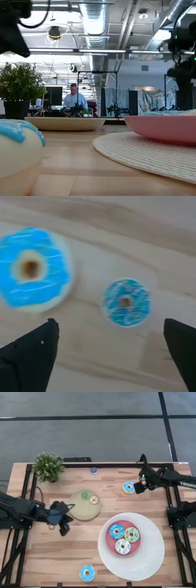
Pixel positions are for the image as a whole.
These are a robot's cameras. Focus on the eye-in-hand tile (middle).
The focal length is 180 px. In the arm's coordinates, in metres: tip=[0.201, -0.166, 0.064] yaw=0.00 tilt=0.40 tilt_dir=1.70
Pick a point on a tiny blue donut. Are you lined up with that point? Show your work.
Tiny blue donut: at (126, 302)
Going straight down, the gripper lands at: (109, 317)
Gap right in the image ≈ 0.017 m
Gap up in the image ≈ 0.014 m
Image right, in the arm's axes = (cos(yaw), sin(yaw)) = (cos(0.00), sin(0.00)) = (1.000, 0.000)
Image up, in the arm's axes = (-sin(yaw), cos(yaw)) = (0.000, 1.000)
Move = gap right × image right + gap up × image up = 0.017 × (1.000, 0.000) + 0.014 × (0.000, 1.000) = (0.017, 0.014) m
Target = tip + move = (0.201, -0.166) + (0.017, 0.014) = (0.218, -0.152) m
Distance to move = √(0.017² + 0.014²) = 0.022 m
Lined up (within 0.02 m)? 0.022 ≥ 0.02, so no
